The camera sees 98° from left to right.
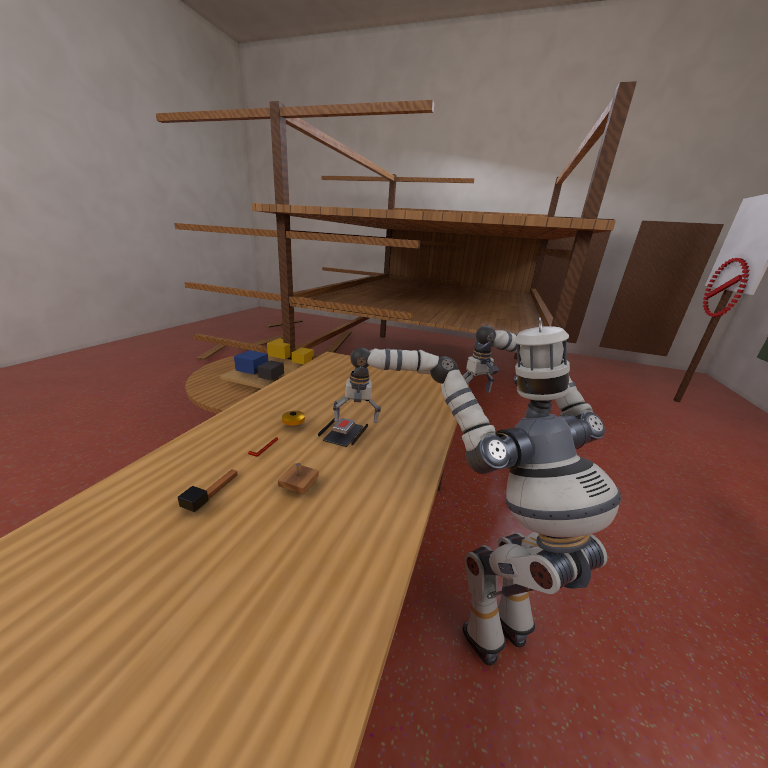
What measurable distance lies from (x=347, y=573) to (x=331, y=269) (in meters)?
5.140

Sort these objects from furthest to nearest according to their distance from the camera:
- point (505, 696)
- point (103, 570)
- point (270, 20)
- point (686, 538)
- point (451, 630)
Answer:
point (270, 20) → point (686, 538) → point (451, 630) → point (505, 696) → point (103, 570)

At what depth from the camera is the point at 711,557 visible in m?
1.844

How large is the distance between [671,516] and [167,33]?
7.491m

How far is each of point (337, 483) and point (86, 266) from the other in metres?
4.831

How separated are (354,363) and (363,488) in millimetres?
394

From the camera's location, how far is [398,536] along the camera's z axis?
88.3cm

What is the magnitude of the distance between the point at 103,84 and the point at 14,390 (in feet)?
11.756

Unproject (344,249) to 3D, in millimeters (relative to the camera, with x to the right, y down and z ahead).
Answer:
(-712, -2424, 5974)

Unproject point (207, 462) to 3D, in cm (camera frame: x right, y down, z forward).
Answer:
(-58.9, 26.2, 110.7)

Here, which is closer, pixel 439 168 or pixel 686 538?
pixel 686 538

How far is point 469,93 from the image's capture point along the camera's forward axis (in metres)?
4.589

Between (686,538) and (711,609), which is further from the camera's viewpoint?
(686,538)

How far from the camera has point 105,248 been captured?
13.574 feet

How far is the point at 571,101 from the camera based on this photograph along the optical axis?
4.275 meters

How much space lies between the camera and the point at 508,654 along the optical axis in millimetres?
1339

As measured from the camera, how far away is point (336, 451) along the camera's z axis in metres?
1.210

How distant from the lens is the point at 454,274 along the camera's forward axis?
475.3 cm

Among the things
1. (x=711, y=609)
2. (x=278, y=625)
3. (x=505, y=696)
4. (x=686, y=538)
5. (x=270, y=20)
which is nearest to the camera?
(x=278, y=625)

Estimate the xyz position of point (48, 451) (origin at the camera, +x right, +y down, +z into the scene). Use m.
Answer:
(-2.321, 0.467, 2.293)

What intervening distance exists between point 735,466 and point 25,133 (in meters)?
7.171

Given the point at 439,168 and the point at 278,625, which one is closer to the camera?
the point at 278,625

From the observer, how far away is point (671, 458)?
272.9 cm
